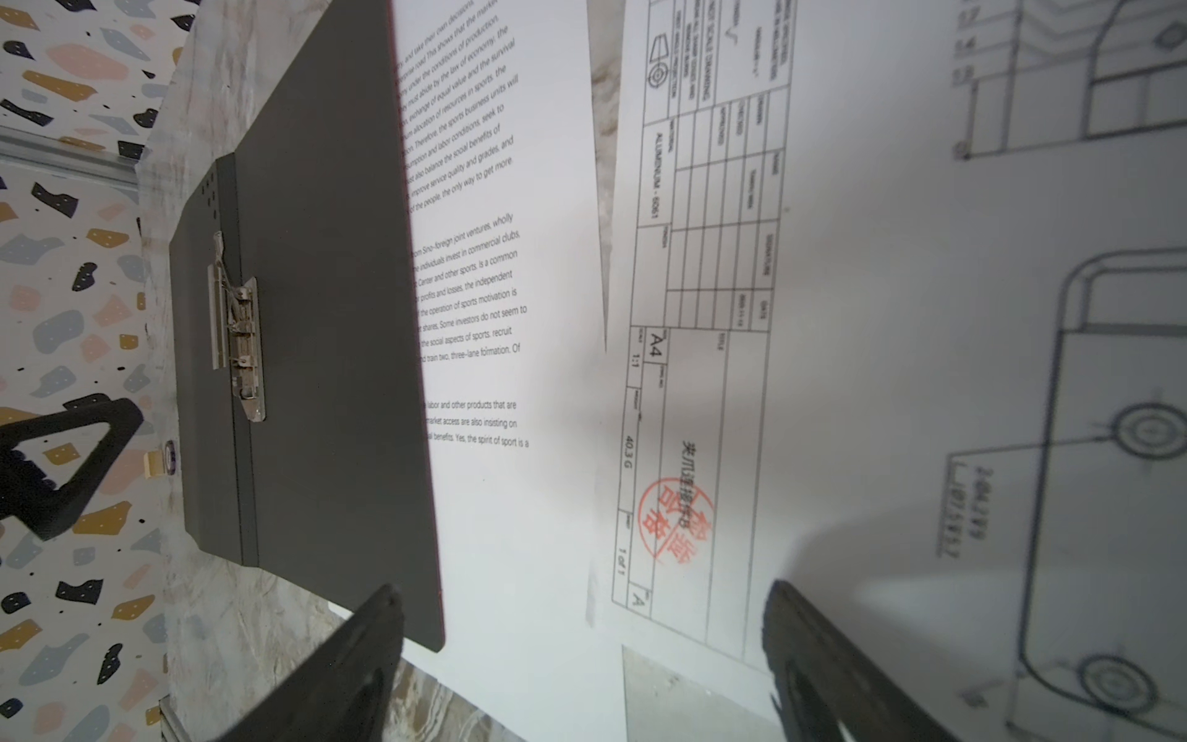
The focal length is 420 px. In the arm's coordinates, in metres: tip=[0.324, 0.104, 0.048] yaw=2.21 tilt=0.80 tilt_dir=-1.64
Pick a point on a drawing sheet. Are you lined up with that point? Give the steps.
Drawing sheet: at (867, 322)
Spot straight below the gripper: (647, 557)
Error right in the picture ≈ 0.054 m
Error up in the picture ≈ 0.059 m
Picture right, in the arm's axes = (cos(yaw), sin(yaw)) = (cos(2.21), sin(2.21)) = (-0.597, 0.803)
Picture up, in the arm's axes = (-sin(yaw), cos(yaw)) = (-0.803, -0.597)
Move = error right × picture right + error up × picture up = 0.054 × (-0.597, 0.803) + 0.059 × (-0.803, -0.597) = (-0.080, 0.008) m
Target = tip + move = (0.324, 0.104) + (-0.080, 0.008) = (0.244, 0.112) m
Distance to move = √((-0.080)² + 0.008²) = 0.080 m
Lined up (within 0.02 m)? 0.080 ≥ 0.02, so no
